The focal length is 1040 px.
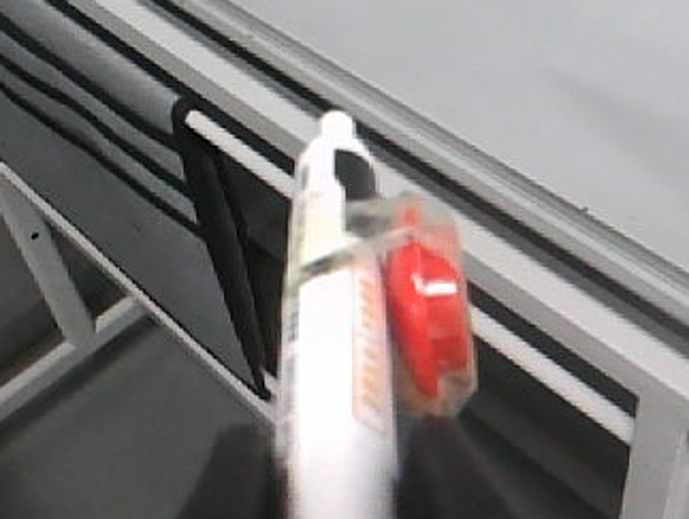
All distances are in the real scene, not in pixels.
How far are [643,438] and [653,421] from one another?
0.02 meters

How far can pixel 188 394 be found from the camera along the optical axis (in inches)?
54.51

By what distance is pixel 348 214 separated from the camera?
0.16 metres

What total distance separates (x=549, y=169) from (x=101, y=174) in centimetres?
47.1

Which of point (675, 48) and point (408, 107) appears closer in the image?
point (675, 48)

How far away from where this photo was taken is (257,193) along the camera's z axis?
608 mm

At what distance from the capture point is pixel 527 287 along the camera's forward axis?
1.309 ft

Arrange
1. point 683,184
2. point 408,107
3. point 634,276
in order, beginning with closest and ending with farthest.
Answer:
point 683,184
point 634,276
point 408,107

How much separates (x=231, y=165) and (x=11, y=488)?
0.87 meters

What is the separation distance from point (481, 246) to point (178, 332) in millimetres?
515

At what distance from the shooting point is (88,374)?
1.41 metres

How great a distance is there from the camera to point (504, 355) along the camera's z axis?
17.96 inches

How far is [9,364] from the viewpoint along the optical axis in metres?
1.32

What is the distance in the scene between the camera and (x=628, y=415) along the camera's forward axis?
422 mm

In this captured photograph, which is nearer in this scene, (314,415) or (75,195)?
(314,415)

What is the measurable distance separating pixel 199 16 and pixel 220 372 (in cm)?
43.2

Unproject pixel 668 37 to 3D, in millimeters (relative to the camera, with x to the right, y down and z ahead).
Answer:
(86, -59, 275)

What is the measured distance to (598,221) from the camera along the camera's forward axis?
347 millimetres

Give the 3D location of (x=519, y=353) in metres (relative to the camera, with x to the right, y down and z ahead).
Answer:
(0.075, 0.040, 0.448)

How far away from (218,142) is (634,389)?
272mm

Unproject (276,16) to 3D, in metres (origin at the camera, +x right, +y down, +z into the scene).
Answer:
(-0.028, -0.101, 0.428)

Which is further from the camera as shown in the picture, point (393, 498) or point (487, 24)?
point (487, 24)

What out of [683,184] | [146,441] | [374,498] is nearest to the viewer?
[374,498]
